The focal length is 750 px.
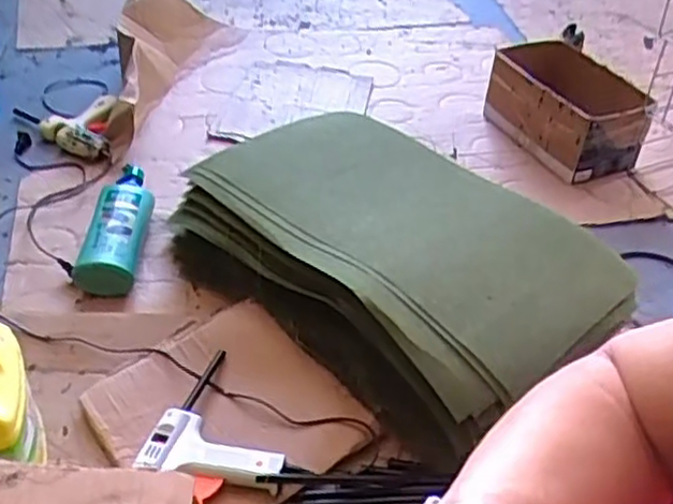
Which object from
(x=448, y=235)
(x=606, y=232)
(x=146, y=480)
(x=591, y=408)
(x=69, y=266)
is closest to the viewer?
(x=591, y=408)

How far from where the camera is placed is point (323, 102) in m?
1.467

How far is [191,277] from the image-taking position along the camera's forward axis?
43.66 inches

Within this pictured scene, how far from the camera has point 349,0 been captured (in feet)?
6.003

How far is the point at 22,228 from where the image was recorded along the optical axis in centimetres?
117.1

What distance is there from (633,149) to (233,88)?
798mm

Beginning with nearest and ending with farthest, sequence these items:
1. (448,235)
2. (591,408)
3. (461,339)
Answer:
(591,408) < (461,339) < (448,235)

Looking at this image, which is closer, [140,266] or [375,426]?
[375,426]

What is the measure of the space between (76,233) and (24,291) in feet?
0.496

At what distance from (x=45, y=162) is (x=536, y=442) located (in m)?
1.174

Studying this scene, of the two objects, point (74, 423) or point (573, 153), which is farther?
point (573, 153)

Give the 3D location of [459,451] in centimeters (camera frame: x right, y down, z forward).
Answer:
(13.8, 22.4, 83.2)

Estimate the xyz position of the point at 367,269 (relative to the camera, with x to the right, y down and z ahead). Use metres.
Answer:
(0.038, 0.022, 0.909)

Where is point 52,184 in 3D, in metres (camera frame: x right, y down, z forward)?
(-0.483, -0.114, 1.290)

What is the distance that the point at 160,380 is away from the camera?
0.955m

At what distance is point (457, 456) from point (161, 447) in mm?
337

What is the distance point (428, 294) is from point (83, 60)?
1060mm

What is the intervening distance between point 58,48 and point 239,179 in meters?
0.819

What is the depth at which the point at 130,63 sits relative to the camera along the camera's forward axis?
139.2 centimetres

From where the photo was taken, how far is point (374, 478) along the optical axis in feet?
2.808

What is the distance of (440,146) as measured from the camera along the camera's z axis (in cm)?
146.6

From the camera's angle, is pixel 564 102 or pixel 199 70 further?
pixel 199 70

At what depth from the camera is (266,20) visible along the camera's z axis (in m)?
1.751
